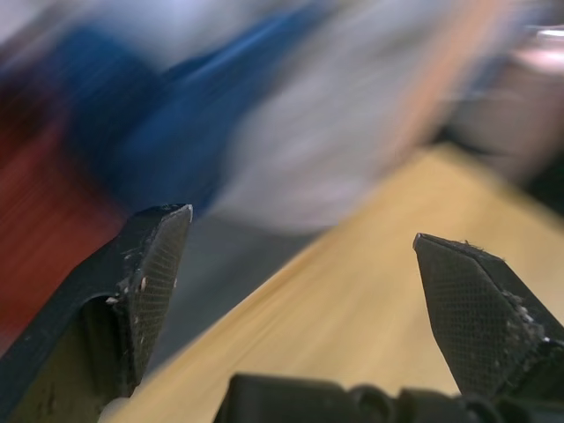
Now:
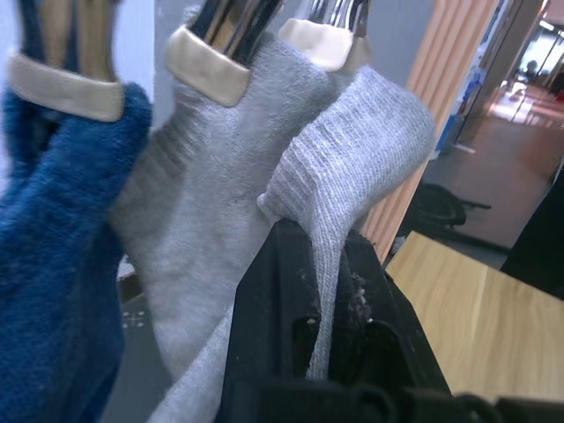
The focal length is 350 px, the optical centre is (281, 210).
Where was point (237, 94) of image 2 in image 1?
out of view
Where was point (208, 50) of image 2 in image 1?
out of view
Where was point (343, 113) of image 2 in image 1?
out of view
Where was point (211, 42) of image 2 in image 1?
out of view
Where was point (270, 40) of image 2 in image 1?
out of view
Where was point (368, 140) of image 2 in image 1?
out of view
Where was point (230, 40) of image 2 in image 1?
out of view
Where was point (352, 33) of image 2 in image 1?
out of view
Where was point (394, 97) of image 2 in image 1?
out of view
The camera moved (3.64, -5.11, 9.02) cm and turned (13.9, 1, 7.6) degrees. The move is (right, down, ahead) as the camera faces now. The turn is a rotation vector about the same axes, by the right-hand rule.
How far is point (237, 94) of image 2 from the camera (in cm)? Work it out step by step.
Same point in image 1: out of view, so can't triangulate
Estimated depth ≈ 9.6 cm
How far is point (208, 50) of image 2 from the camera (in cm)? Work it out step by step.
Same point in image 1: out of view, so can't triangulate
Estimated depth ≈ 9.0 cm
